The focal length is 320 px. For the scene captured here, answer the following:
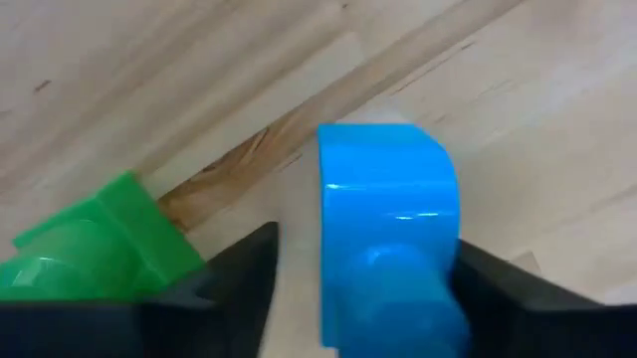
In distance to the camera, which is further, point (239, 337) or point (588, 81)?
point (588, 81)

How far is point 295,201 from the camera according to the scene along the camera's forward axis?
0.110 metres

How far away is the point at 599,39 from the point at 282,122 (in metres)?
0.096

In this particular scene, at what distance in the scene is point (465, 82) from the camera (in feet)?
0.316

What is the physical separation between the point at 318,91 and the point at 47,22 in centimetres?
7.4

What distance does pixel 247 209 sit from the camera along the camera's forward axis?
0.363 ft

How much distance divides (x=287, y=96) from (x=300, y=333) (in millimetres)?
99

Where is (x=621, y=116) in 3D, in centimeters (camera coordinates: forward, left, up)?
(10.3, -9.7, 2.1)

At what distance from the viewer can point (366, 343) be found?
0.204 feet

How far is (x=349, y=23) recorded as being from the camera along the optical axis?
8.8 cm

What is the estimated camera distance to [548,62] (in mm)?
95

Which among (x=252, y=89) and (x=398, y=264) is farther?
(x=252, y=89)

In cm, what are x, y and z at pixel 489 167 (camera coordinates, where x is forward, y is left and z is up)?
(10.8, -5.7, 0.5)

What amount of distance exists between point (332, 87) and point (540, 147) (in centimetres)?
7.2

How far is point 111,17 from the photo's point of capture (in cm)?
8.5

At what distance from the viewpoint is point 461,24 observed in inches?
3.52
